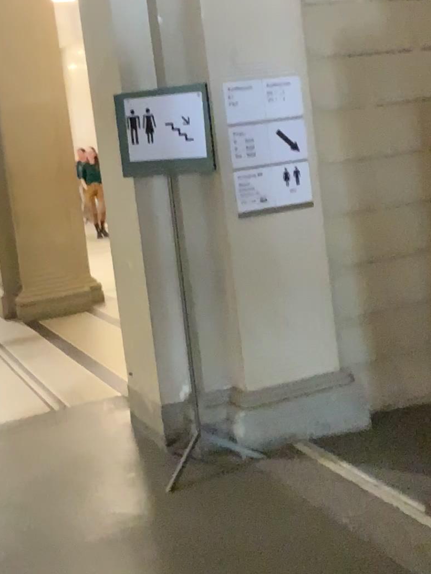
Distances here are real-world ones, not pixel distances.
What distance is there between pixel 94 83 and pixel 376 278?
1.85 m

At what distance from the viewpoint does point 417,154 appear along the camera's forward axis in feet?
15.9

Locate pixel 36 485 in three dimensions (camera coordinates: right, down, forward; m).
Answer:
(-0.86, 0.95, 4.33)

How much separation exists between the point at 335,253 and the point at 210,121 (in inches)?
39.0

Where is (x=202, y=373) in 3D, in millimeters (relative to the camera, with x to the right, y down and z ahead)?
(-67, 435, 4526)

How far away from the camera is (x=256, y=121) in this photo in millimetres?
4325

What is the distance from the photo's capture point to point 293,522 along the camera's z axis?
11.8 ft

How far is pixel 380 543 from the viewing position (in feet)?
10.9

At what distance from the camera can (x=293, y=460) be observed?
424 centimetres

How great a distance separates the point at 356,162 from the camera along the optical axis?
4761mm

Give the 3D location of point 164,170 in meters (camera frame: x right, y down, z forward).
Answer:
(-0.25, -0.56, 4.26)

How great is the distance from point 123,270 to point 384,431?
1598mm

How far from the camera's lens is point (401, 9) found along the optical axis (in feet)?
15.6

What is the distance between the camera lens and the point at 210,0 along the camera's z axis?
4204mm

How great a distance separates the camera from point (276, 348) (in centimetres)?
451
